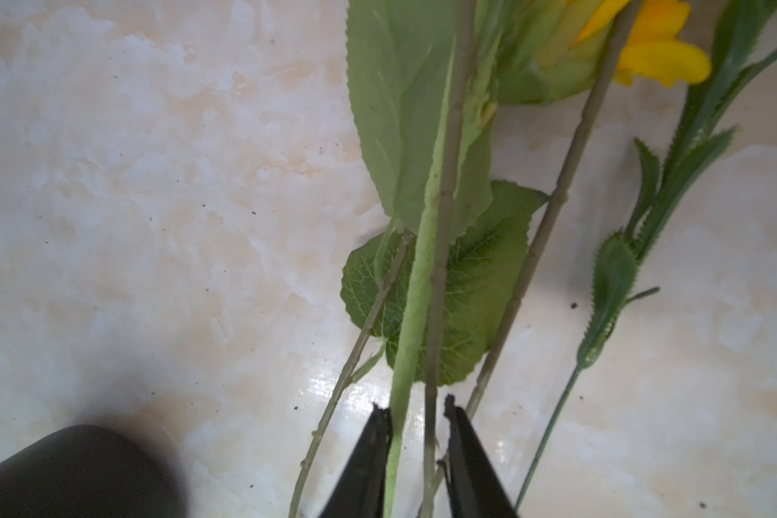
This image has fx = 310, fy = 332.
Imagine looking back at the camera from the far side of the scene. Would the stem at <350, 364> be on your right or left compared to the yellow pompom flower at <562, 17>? right
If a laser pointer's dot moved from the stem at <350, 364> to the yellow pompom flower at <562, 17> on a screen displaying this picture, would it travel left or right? right
